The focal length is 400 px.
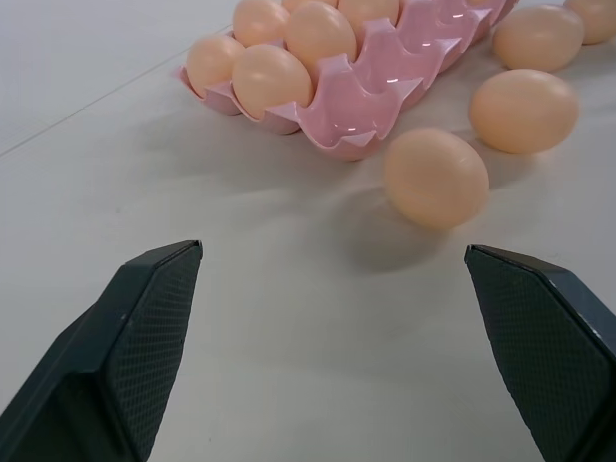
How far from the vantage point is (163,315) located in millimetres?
75

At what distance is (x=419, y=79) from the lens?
0.725 ft

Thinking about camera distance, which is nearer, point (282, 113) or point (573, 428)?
point (573, 428)

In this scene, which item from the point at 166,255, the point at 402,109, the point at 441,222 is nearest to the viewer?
the point at 166,255

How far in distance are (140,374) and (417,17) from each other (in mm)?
250

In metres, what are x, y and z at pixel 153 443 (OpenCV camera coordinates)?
(-0.028, 0.039, 0.071)

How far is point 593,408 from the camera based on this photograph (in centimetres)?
6.0

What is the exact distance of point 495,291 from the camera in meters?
0.090

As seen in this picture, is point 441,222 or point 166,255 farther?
point 441,222

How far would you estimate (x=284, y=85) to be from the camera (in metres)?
0.199

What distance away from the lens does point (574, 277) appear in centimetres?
7.4

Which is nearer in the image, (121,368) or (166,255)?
(121,368)

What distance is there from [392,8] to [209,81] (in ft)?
0.386

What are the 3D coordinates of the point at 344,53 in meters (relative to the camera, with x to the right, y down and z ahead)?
(0.020, -0.096, 0.212)

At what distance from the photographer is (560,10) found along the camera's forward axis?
222mm

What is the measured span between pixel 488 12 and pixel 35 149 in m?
0.310

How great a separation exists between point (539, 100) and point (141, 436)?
204 millimetres

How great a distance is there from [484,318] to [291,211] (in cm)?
12.5

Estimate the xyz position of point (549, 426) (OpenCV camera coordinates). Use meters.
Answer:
(0.042, 0.034, 0.068)

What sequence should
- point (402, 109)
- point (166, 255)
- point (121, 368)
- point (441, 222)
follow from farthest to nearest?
point (402, 109), point (441, 222), point (166, 255), point (121, 368)

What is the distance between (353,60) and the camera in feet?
0.734

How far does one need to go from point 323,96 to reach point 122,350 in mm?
175

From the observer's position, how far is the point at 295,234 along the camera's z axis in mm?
194
